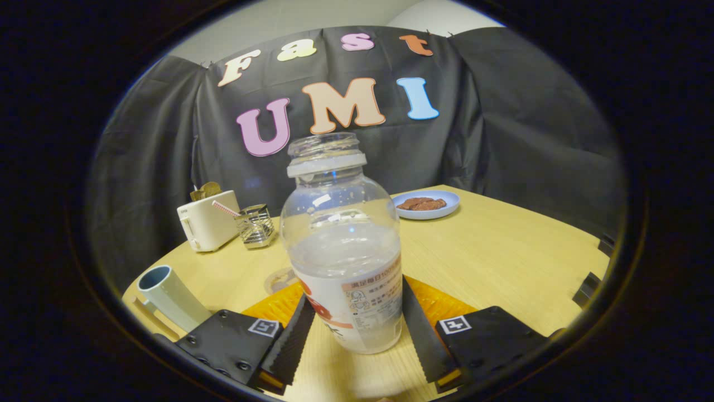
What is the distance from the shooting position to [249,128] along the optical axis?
68.3 centimetres

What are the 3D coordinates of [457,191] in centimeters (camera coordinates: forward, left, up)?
(54.1, -31.1, 6.1)

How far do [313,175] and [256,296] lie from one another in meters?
0.220

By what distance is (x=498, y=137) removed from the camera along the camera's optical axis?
64.9 cm

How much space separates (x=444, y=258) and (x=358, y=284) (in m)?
0.184

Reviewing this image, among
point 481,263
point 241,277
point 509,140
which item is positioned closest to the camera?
point 481,263

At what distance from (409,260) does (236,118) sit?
1021 mm

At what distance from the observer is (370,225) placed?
84 mm

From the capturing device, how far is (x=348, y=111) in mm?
691

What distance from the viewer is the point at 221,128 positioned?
66.0 cm

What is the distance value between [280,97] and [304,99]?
134mm

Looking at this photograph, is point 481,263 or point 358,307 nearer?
point 358,307

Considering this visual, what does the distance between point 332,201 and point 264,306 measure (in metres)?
0.088

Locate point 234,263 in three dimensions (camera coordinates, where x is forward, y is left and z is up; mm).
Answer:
(296, 265, -131)

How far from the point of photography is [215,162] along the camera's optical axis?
0.707 meters

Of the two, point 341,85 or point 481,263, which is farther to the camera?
point 341,85

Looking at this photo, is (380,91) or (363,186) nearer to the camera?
(363,186)

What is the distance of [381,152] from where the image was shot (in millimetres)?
743

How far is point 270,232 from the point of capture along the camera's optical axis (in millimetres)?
383

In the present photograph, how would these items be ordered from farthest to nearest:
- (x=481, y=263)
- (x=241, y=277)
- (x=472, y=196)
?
(x=472, y=196), (x=241, y=277), (x=481, y=263)

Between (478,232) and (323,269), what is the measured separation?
0.286 metres

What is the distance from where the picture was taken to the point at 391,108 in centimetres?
69.6

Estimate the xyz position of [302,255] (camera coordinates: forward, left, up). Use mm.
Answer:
(84, 29, -27)
